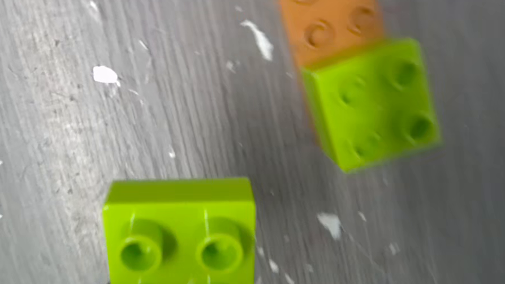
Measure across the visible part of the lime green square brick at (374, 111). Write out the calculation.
Actual size ~ 3.2 cm
Opposite edges: (356, 51), (388, 158)
Size in the image = sqrt((388 - 356)**2 + (158 - 51)**2) = 112 px
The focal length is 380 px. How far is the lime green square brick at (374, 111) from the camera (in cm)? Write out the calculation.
Distance = focal length * actual size / size in the image = 380 * 3.2 / 112 = 10.9 cm
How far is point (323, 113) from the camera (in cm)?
11.8
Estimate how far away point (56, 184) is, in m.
0.15
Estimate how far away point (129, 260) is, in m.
0.08
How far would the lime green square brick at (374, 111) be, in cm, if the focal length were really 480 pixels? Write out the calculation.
Distance = focal length * actual size / size in the image = 480 * 3.2 / 112 = 13.7 cm
